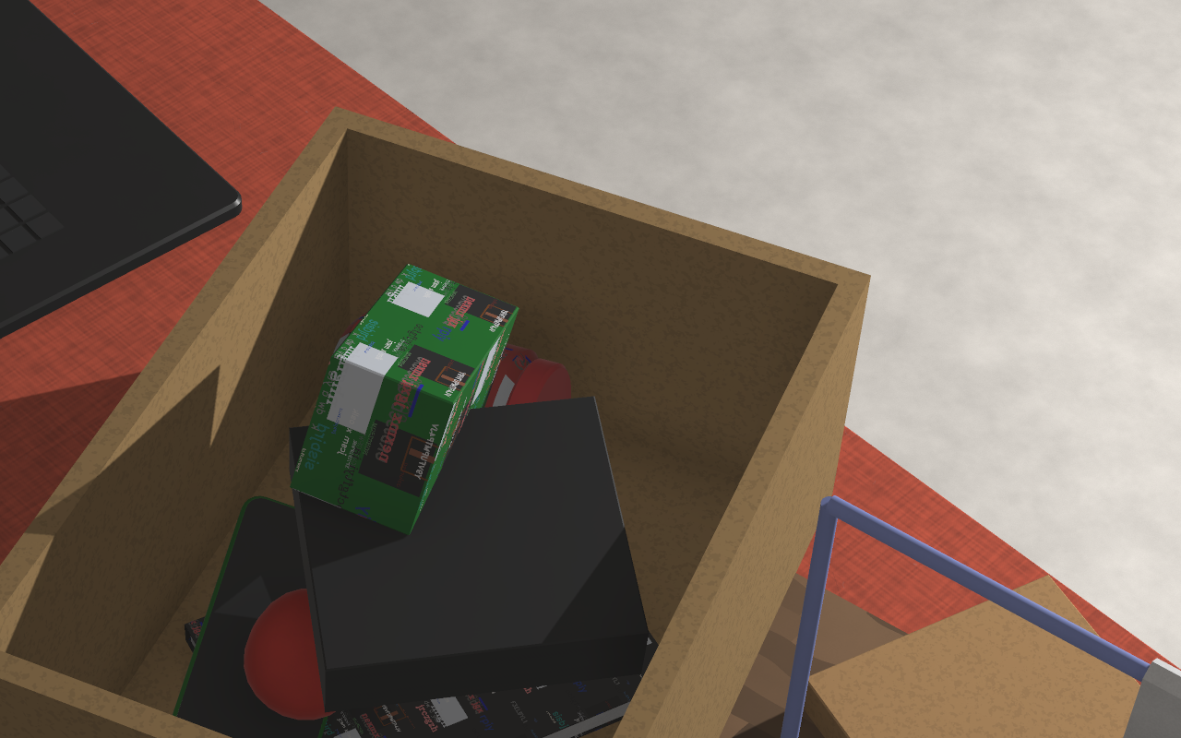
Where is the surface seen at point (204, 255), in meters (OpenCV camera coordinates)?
(-0.227, -0.067, 1.627)

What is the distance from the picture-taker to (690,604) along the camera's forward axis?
1.248 m

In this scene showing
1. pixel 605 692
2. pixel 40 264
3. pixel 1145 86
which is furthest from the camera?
pixel 1145 86

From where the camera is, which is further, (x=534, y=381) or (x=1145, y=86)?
(x=1145, y=86)

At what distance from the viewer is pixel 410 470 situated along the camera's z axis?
4.228 ft

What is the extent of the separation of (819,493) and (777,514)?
0.411ft

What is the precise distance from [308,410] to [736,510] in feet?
1.122

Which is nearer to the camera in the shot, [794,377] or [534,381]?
[794,377]

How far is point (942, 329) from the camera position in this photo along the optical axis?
2574 mm

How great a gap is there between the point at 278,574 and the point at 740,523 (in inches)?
9.96

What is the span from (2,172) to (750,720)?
57.5 cm

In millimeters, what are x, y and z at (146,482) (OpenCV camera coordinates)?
(-216, 55, 1343)

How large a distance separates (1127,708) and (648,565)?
0.262 m

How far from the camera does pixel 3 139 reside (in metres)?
1.669

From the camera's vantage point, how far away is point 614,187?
2684mm

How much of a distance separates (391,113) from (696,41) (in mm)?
1158

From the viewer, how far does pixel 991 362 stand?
2.549m

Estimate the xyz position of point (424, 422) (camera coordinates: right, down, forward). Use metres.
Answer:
(-0.077, 0.025, 1.278)

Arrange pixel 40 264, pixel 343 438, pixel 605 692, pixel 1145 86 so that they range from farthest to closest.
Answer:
pixel 1145 86
pixel 40 264
pixel 605 692
pixel 343 438

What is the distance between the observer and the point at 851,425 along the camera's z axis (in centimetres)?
248.5

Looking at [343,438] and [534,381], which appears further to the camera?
[534,381]

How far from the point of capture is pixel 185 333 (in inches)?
53.07

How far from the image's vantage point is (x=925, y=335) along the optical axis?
2568 mm
